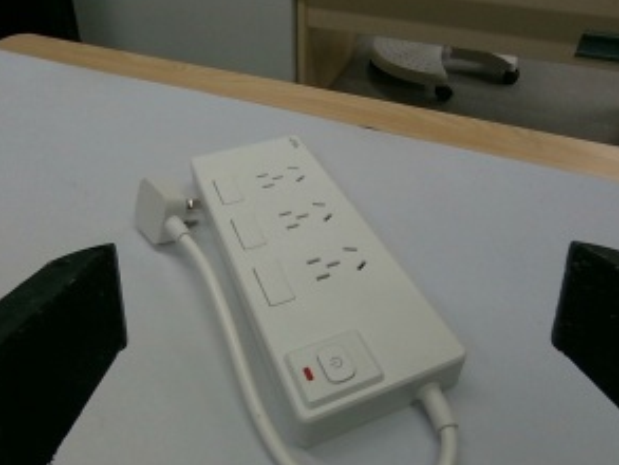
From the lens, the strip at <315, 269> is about 25 cm away.
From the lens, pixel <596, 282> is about 8 cm away.
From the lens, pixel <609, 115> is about 166 cm away.
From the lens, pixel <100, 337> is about 8 cm away.
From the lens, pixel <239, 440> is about 21 cm away.
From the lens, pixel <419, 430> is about 21 cm away.
